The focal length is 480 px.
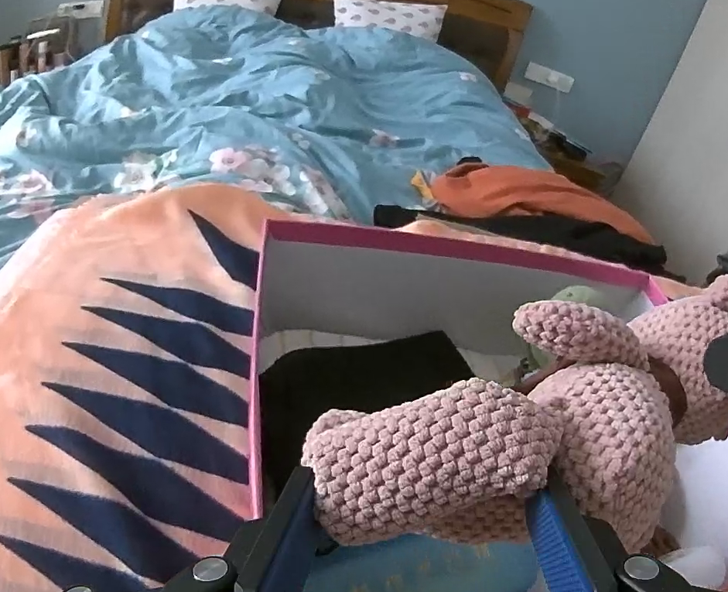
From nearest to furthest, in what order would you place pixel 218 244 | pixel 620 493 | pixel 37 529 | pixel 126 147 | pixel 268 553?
pixel 268 553
pixel 620 493
pixel 37 529
pixel 218 244
pixel 126 147

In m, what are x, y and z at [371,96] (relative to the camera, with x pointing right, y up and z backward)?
(0.008, 0.592, -1.328)

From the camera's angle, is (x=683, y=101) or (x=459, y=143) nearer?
(x=459, y=143)

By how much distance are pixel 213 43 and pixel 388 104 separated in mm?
688

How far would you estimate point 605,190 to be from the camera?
2.375 m

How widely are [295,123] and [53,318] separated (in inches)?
30.26

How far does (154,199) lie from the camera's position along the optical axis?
17.77 inches

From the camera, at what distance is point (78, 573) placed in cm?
19.3

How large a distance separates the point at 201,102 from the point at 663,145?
2152 mm

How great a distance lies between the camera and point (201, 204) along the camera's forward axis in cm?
45.7

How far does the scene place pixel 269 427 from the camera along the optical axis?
224 mm

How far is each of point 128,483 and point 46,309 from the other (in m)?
0.179

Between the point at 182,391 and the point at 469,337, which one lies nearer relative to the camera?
the point at 182,391

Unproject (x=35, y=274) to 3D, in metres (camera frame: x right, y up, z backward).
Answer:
(-0.299, 0.030, -0.359)

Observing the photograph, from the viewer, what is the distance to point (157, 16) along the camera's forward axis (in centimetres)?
164.0

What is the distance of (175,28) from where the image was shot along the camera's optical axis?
1.427 metres

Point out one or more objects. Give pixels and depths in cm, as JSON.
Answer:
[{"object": "pink crochet toy", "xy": [504, 446], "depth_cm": 9.9}, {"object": "pink box", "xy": [349, 242], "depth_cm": 29.4}]

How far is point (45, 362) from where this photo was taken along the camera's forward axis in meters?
0.291
